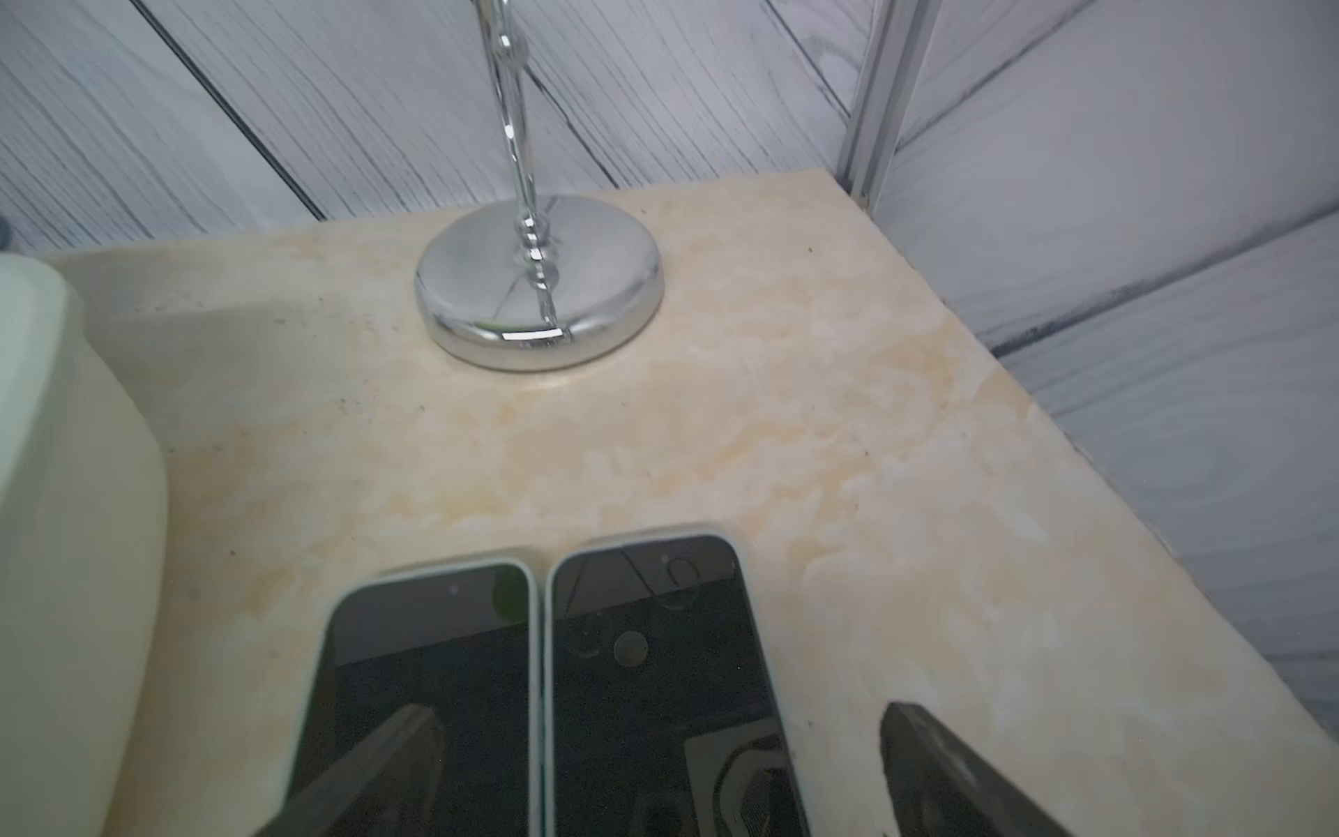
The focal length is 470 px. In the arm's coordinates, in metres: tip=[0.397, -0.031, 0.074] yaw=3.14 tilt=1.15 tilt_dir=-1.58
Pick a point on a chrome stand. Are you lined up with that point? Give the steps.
Chrome stand: pixel (541, 282)
Going straight down, the gripper lands at: (663, 748)
Offset right in the picture: about -0.066 m
Offset up in the picture: about 0.198 m
Picture right, in the arm's axes = (cos(yaw), sin(yaw)) = (cos(3.14), sin(3.14)) = (-1.000, 0.002)
Picture up, in the arm's axes = (-sin(yaw), cos(yaw)) = (-0.002, -1.000)
Move = offset right * picture right + offset up * picture up = -0.066 * (-1.000, 0.002) + 0.198 * (-0.002, -1.000) = (0.066, -0.198) m
Goal = tip + move = (0.397, -0.031) + (0.066, -0.198) = (0.463, -0.229) m
Length of the move = sqrt(0.066^2 + (-0.198)^2) = 0.209 m
Lined up (within 0.02 m)? 0.209 >= 0.02, so no
